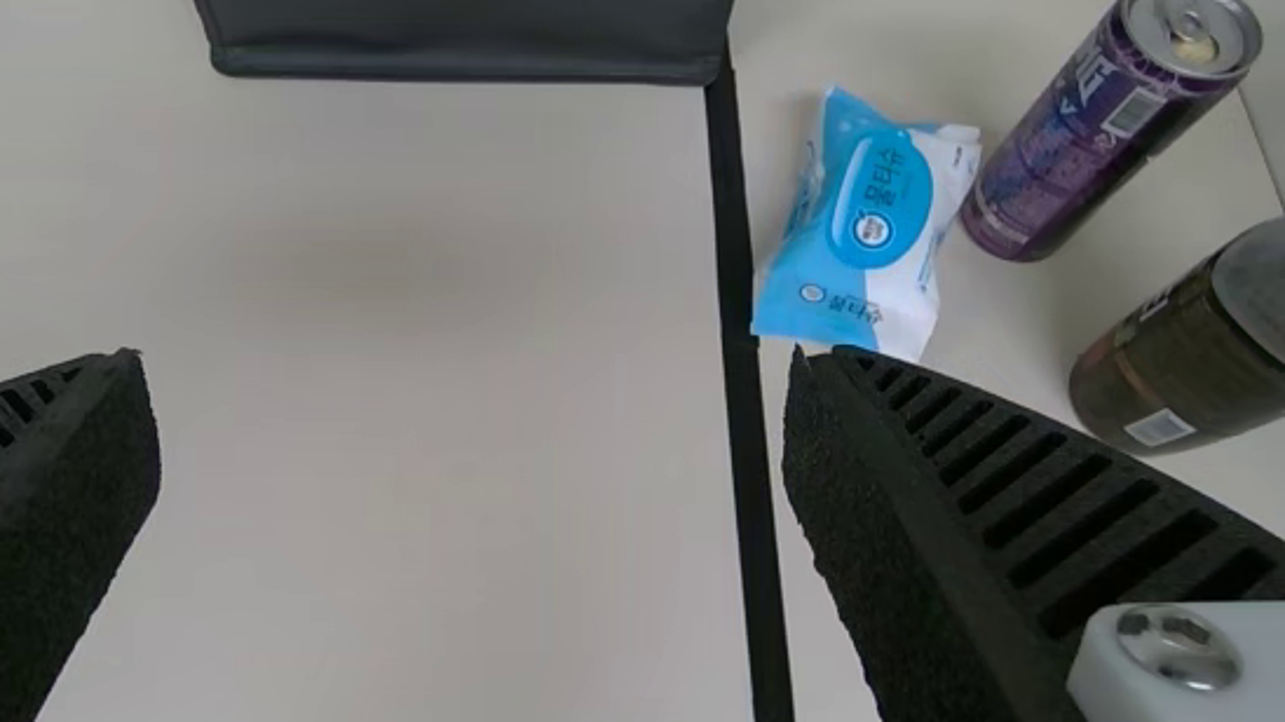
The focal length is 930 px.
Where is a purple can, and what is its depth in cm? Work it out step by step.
Location: (1173, 48)
Edge pixels: (1060, 73), (1145, 157)
Size in the image = √((1145 - 1060)² + (157 - 73)²) = 120 px
Physical size ≈ 5.3 cm
Depth = focal length · physical size / size in the image = 930 · 5.3 / 120 = 41.1 cm
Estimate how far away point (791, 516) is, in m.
0.439
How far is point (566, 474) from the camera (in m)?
0.447
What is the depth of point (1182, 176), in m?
0.528
